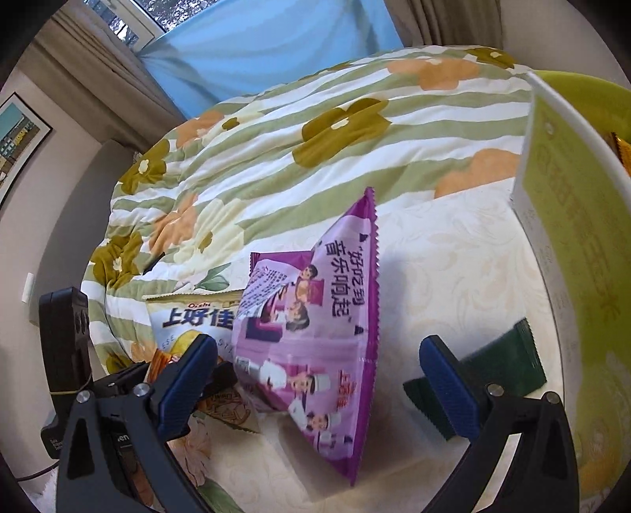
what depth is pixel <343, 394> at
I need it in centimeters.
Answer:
9.3cm.
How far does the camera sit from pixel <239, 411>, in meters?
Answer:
0.153m.
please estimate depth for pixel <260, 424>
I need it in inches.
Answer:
6.4in.
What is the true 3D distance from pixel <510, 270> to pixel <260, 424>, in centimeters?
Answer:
23.1cm.
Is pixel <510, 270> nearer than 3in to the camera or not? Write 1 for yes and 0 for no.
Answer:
0
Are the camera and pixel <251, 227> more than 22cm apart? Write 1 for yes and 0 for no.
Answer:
1
